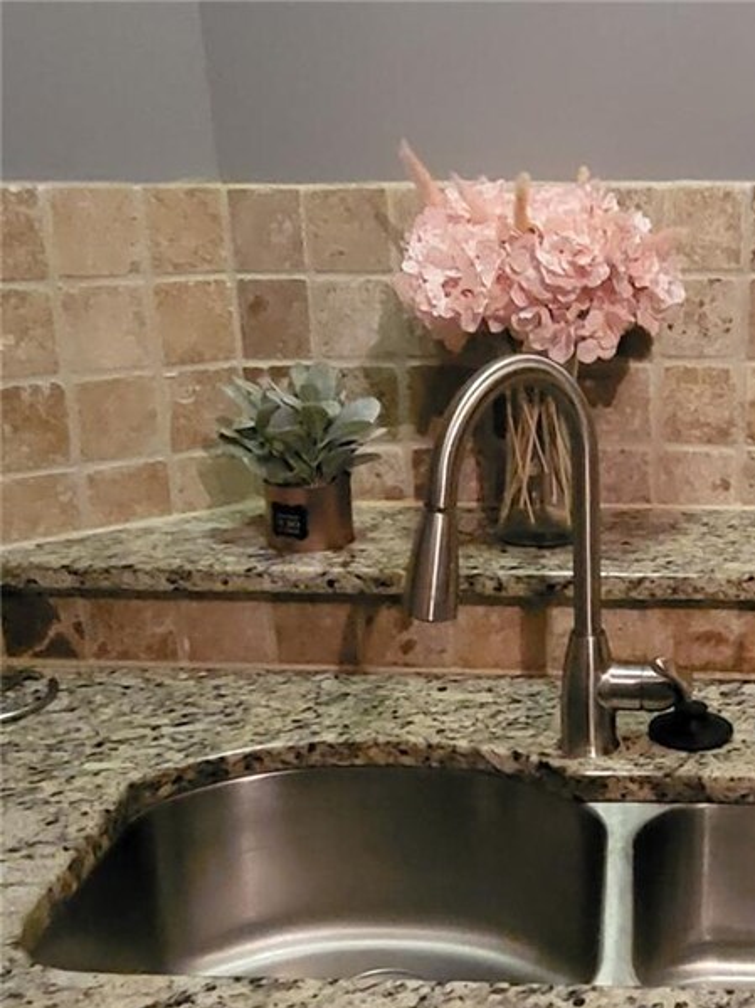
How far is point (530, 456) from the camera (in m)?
1.271
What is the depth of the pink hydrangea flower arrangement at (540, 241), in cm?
114.0
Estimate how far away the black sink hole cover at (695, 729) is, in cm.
111.8
